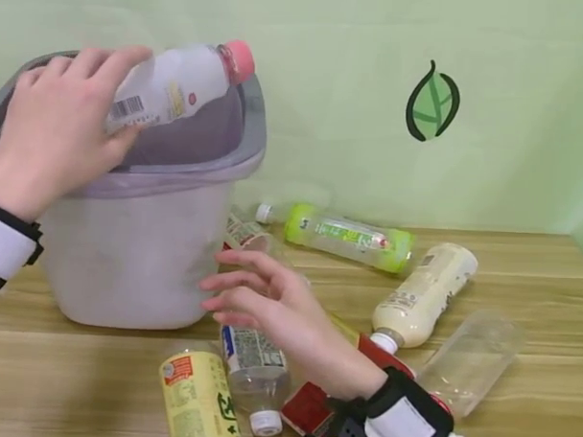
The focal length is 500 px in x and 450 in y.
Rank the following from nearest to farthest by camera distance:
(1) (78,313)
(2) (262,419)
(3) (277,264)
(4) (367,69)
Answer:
1. (3) (277,264)
2. (2) (262,419)
3. (1) (78,313)
4. (4) (367,69)

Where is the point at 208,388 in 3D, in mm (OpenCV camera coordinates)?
(-81, 185, 481)

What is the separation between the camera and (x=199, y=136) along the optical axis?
642 millimetres

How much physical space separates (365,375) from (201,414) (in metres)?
0.176

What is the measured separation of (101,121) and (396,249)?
1.571ft

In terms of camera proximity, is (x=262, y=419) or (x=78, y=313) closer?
(x=262, y=419)

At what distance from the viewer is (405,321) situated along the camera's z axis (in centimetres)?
60.9

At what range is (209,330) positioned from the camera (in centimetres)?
61.2

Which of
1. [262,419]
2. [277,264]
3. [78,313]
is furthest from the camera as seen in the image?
[78,313]

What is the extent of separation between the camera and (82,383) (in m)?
0.520

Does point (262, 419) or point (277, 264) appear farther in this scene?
point (262, 419)

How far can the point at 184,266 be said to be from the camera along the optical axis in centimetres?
48.9

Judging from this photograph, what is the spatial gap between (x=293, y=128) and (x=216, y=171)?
0.287 m

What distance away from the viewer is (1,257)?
265 millimetres

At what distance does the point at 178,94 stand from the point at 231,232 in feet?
1.036

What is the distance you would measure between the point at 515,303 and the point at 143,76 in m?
0.590

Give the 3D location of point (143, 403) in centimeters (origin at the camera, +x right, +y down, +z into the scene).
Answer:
(-15.8, 22.4, 51.9)

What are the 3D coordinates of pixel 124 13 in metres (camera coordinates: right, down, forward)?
(-0.175, -0.242, 0.501)

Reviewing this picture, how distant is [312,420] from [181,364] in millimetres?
140

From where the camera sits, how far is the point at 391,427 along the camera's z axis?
1.181 feet

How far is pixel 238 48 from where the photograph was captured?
426 millimetres

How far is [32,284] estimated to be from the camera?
59.6 centimetres
